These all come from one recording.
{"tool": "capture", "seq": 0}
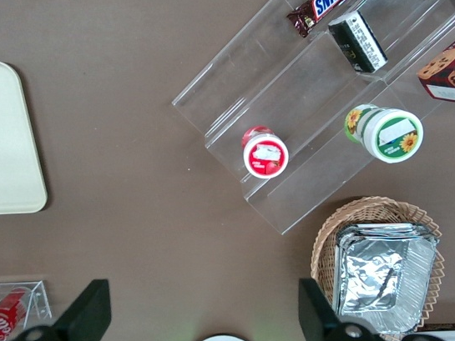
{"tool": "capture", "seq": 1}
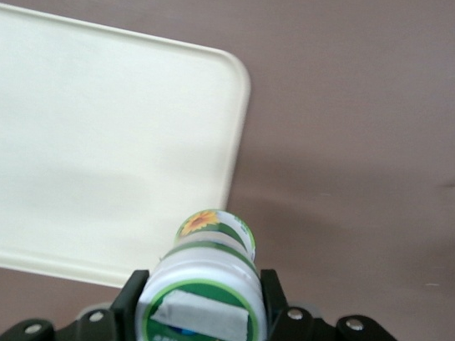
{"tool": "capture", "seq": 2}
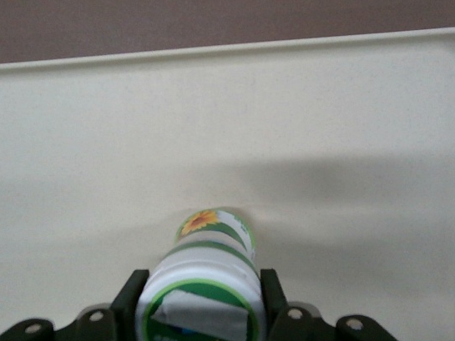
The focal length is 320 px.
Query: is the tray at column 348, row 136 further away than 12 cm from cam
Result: yes
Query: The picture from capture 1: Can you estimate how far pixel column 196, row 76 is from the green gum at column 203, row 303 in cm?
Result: around 23.7 cm
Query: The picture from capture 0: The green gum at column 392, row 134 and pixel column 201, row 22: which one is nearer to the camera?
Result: the green gum at column 392, row 134
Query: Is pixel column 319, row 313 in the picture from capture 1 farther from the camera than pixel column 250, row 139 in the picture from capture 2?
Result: yes
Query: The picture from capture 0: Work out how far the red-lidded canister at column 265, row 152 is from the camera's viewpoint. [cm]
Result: around 39.4 cm
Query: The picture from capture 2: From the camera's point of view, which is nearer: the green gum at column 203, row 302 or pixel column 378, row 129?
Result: the green gum at column 203, row 302
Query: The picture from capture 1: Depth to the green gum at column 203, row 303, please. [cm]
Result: around 12.1 cm
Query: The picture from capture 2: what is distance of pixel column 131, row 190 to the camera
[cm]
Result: around 22.2 cm
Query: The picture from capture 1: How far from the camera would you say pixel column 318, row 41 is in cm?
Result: around 30.5 cm
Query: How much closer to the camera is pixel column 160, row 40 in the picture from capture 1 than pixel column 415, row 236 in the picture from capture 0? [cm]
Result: 24.0 cm
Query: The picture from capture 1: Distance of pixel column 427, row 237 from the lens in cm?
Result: around 35.9 cm
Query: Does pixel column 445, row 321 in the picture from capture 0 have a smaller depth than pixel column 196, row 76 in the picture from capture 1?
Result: no
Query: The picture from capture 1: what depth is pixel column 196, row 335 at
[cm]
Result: around 12.3 cm
